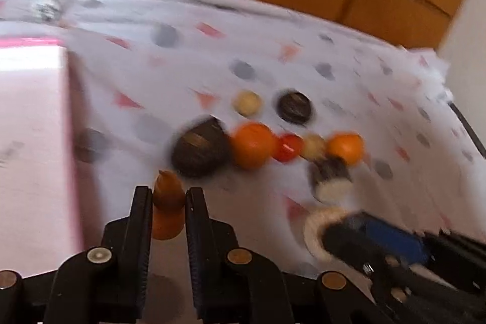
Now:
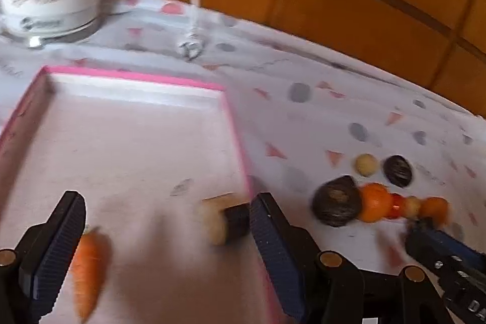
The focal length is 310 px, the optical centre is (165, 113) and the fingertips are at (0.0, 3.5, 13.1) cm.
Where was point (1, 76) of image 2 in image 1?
out of view
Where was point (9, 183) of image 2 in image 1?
out of view
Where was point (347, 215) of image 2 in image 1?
[210, 163]
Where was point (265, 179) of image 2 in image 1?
[109, 131]
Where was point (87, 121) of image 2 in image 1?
out of view
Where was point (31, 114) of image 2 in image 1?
out of view
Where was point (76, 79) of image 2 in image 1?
out of view
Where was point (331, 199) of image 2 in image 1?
[189, 146]
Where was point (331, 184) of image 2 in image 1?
[194, 130]
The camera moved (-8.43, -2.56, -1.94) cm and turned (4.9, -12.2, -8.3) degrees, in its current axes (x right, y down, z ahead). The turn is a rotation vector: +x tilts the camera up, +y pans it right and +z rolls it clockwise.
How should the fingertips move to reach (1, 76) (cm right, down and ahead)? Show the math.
Match in image 1: out of view, so can't triangulate
Estimated depth ≈ 31.1 cm
Right of the camera ≈ -18.5 cm
Down from the camera ≈ -4.2 cm
From the fingertips = (right, down, depth) − fingertips = (-18.5, -4.2, 31.1) − (0.0, 3.5, 13.1) = (-18.5, -7.7, 18.0) cm
Between the fingers? no
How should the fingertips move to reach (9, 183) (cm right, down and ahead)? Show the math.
Match in image 1: out of view, so can't triangulate
Estimated depth ≈ 20.9 cm
Right of the camera ≈ -11.9 cm
Down from the camera ≈ 5.3 cm
From the fingertips = (right, down, depth) − fingertips = (-11.9, 5.3, 20.9) − (0.0, 3.5, 13.1) = (-11.9, 1.8, 7.8) cm
Between the fingers? no
